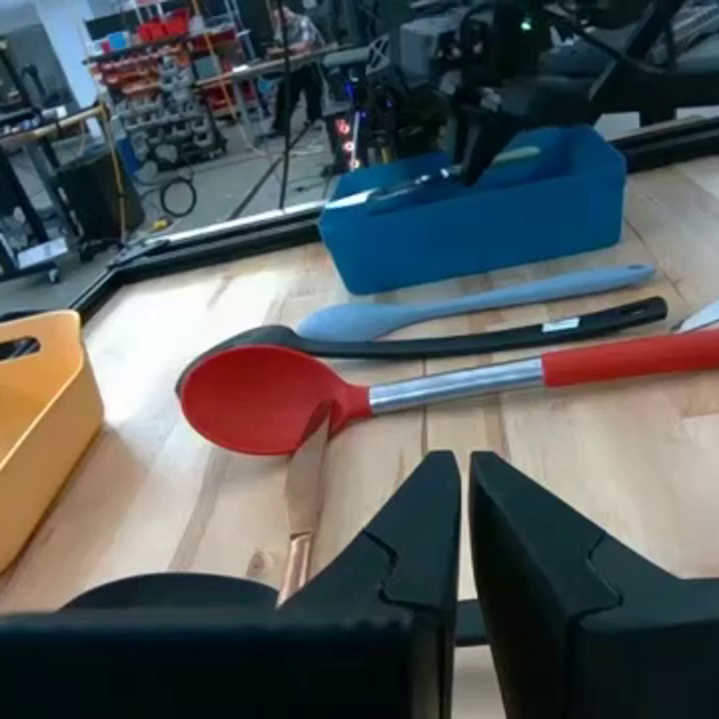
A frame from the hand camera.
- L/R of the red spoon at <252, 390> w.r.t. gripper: Left
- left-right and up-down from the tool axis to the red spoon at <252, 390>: Left 100 millimeters, down 89 millimeters
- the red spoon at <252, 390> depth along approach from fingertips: 257 millimeters
